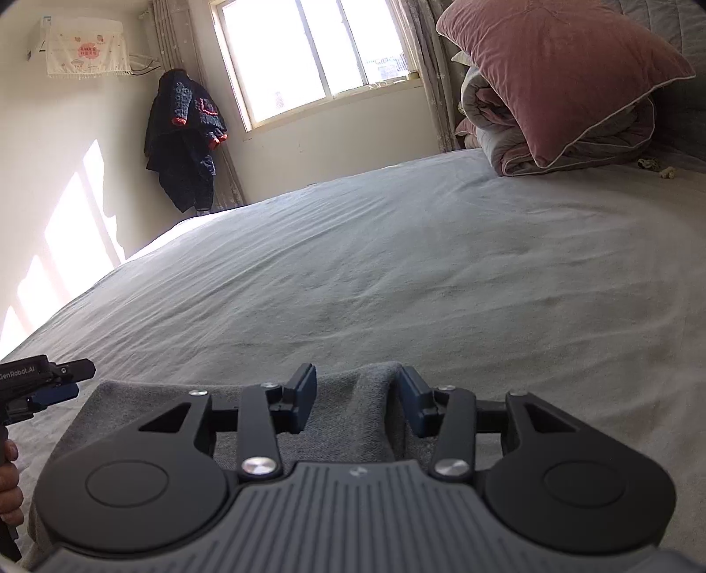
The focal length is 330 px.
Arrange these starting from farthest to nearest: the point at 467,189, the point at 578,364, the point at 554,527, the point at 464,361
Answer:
the point at 467,189 > the point at 464,361 > the point at 578,364 > the point at 554,527

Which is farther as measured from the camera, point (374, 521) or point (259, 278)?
point (259, 278)

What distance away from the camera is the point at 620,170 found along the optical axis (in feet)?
1.623

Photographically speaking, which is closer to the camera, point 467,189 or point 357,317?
point 357,317

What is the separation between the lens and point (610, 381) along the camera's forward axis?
0.520 ft

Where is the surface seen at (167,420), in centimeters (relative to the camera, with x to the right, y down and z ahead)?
(-5.1, 3.5, 7.3)

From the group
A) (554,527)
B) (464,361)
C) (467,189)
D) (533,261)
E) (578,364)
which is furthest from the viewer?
(467,189)

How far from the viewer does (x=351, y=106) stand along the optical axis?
211.1 centimetres

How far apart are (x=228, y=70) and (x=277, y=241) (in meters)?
2.321

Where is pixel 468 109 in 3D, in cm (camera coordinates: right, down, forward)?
(28.2, -45.7, 68.8)

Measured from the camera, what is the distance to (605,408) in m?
0.145

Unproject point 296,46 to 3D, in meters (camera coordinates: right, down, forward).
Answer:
(-0.463, -1.941, 2.005)

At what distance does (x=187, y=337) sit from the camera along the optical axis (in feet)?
1.298

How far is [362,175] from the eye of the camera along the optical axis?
1214 millimetres

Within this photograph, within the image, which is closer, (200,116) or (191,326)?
(191,326)

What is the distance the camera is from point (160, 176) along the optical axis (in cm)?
198.2

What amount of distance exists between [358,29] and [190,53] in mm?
1396

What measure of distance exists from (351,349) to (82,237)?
199.8cm

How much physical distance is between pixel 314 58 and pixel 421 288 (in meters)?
2.513

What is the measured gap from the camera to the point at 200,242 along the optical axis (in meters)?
0.993

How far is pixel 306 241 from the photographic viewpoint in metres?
0.616

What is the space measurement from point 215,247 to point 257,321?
1.718 ft

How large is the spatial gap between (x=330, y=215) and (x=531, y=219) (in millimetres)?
475
